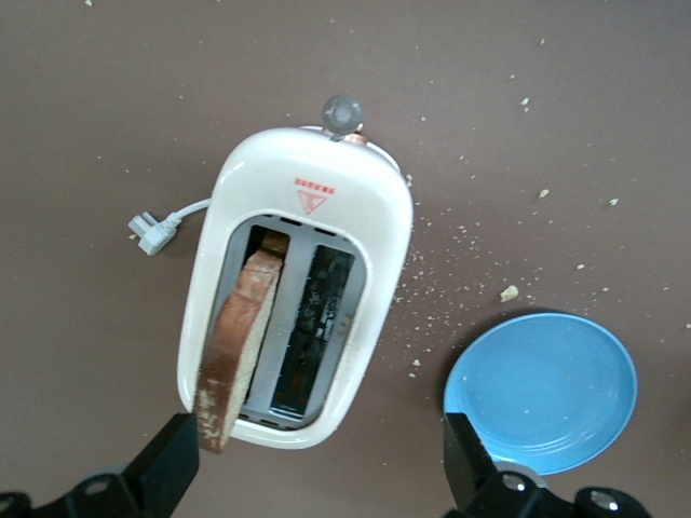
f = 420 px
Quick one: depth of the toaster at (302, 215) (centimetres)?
25.1
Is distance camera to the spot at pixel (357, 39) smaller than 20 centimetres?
no
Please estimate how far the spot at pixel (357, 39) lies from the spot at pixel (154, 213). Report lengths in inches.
10.1
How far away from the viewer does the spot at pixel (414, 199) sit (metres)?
0.406
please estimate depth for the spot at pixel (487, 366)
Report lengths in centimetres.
45.0
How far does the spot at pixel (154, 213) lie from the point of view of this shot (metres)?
0.419
